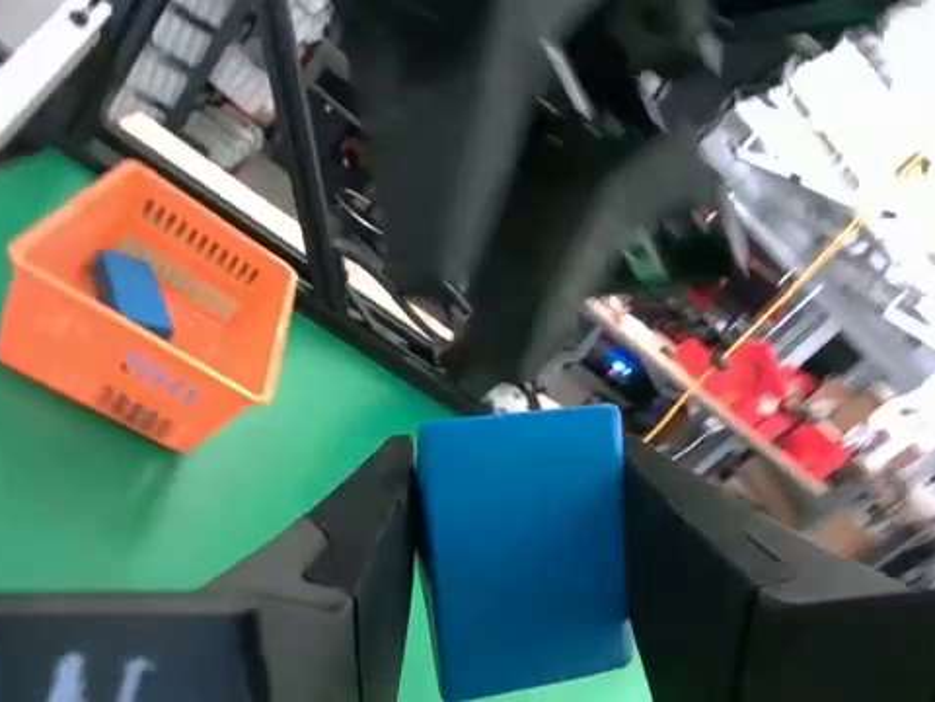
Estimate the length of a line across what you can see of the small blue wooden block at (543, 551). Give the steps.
Real size ≈ 2.8 cm
Endpoints: (426, 562), (622, 544)
Size in the image = √((622 − 426)² + (562 − 544)²) = 197 px
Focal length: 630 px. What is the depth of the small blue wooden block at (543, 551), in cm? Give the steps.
Distance from the camera = focal length × real size ÷ size in the image = 630 × 2.8 ÷ 197 = 9.0 cm
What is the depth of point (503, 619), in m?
0.087
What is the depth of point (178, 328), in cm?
34.6
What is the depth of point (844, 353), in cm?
302.5
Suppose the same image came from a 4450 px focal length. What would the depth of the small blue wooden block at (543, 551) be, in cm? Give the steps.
Distance from the camera = focal length × real size ÷ size in the image = 4450 × 2.8 ÷ 197 = 63.2 cm
